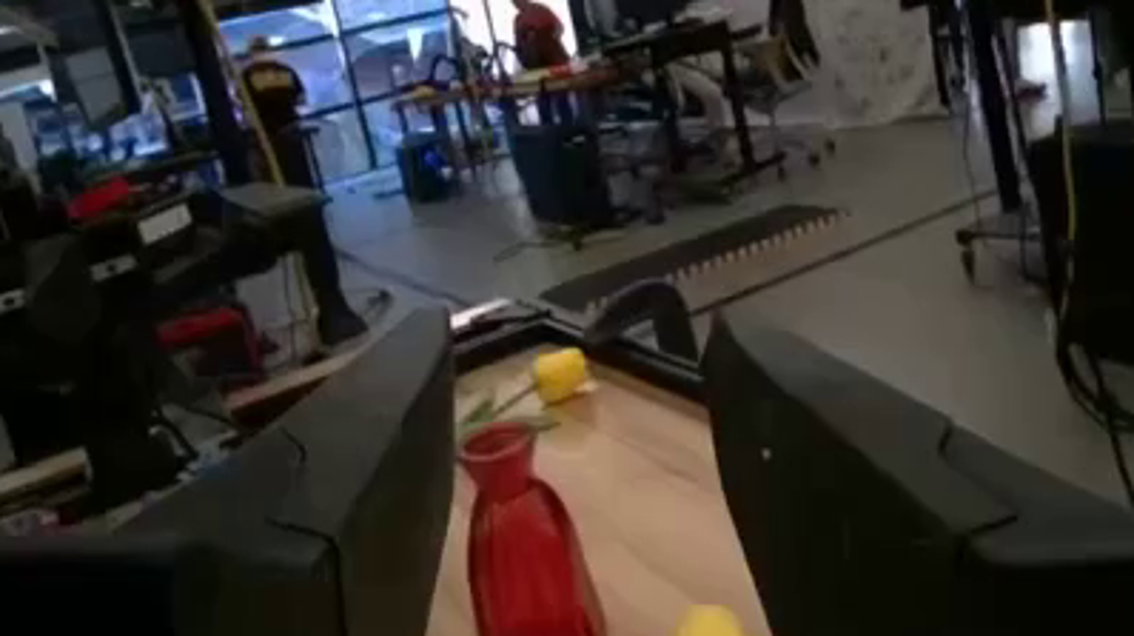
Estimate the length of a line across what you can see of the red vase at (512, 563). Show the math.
Physical size ≈ 4.7 cm
Opposite edges: (471, 570), (583, 553)
Size in pixels = sqrt((583 - 471)^2 + (570 - 553)^2) = 113 px
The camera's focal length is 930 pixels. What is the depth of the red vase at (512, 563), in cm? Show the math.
Depth = focal length * physical size / size in pixels = 930 * 4.7 / 113 = 38.7 cm
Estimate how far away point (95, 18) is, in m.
1.084
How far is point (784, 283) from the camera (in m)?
3.313
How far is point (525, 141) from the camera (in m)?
4.953
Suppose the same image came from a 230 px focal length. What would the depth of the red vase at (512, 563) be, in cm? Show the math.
Depth = focal length * physical size / size in pixels = 230 * 4.7 / 113 = 9.6 cm
